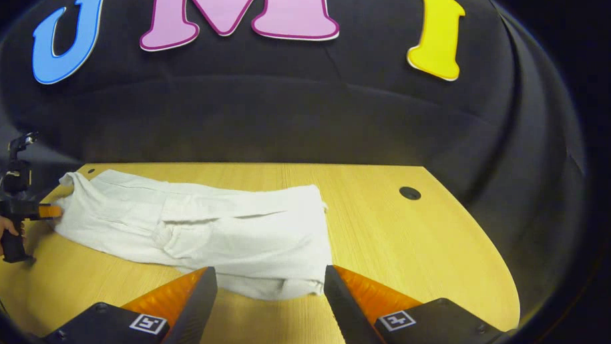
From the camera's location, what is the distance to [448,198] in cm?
46.9

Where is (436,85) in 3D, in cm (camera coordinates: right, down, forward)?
(32.1, -22.9, 39.9)

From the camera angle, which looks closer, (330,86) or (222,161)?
(330,86)

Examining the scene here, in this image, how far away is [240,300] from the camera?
214mm

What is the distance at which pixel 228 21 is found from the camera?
26.7cm

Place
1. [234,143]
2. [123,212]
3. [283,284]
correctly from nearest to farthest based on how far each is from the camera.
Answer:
[283,284] < [123,212] < [234,143]

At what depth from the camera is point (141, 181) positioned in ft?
1.367

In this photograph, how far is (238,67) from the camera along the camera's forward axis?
0.339 metres

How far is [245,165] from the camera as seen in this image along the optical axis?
522 mm

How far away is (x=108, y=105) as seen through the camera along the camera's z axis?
1.044ft

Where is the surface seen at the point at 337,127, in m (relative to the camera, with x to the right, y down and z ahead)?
(0.074, -0.113, 0.468)

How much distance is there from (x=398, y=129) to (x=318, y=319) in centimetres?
47.3

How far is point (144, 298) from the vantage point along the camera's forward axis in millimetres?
74

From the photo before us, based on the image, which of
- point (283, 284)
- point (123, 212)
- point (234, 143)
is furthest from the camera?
point (234, 143)

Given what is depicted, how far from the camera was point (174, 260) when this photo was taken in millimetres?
239

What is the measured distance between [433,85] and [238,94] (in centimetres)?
44.3

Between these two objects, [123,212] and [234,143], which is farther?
[234,143]

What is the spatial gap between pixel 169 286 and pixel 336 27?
0.461 m

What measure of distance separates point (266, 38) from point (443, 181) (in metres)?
0.701

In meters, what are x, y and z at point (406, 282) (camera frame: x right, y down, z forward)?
(0.166, 0.187, 0.262)

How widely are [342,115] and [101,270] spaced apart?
57.0cm

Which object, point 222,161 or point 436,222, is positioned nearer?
point 436,222

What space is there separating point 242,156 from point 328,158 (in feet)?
0.695
